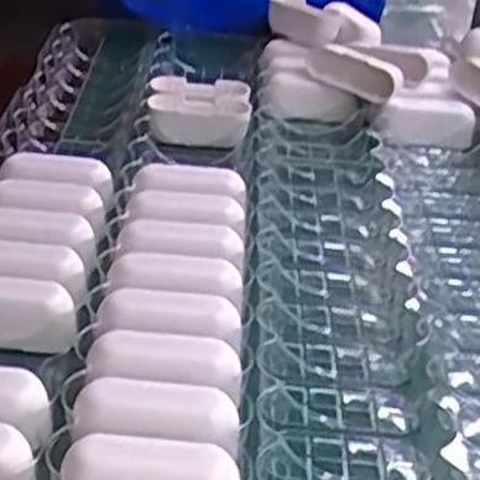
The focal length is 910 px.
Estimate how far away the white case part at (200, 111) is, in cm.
60.2
